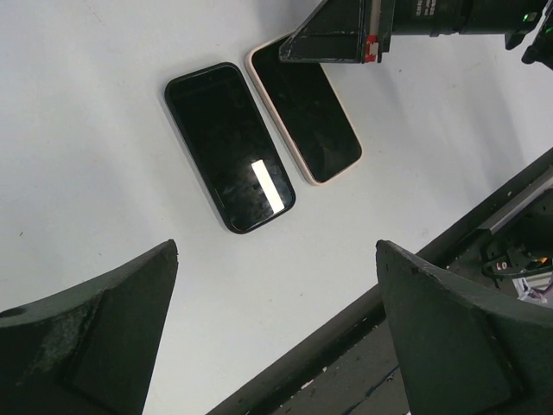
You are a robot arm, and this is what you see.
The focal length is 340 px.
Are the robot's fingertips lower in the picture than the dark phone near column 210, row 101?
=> yes
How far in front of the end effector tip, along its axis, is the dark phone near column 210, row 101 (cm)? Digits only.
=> 18.8
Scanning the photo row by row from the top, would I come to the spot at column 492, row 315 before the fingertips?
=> no
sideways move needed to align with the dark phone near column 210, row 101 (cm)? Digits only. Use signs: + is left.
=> 6.0
